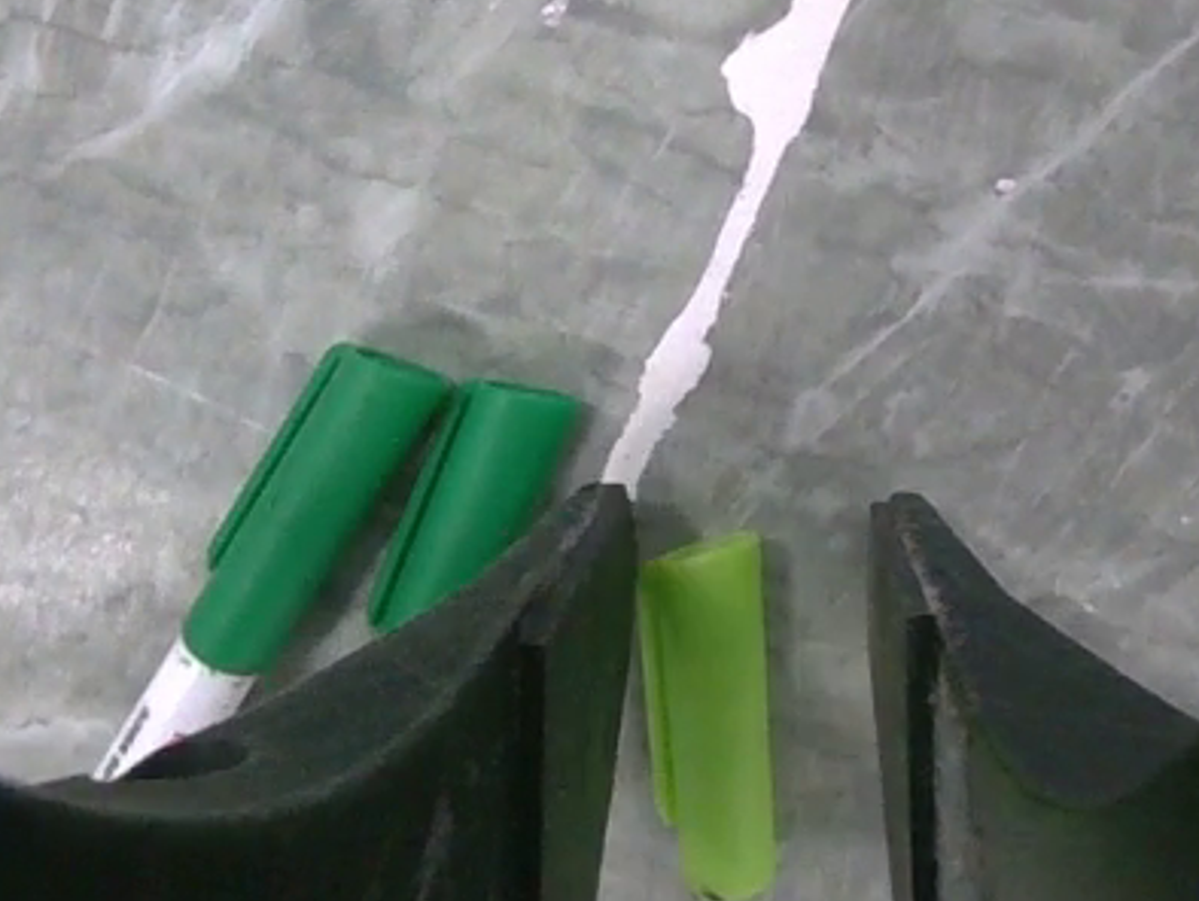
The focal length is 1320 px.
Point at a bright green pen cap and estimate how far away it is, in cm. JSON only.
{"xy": [698, 585], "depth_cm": 14.9}
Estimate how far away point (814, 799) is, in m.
0.158
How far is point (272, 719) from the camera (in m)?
0.084
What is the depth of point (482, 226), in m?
0.152
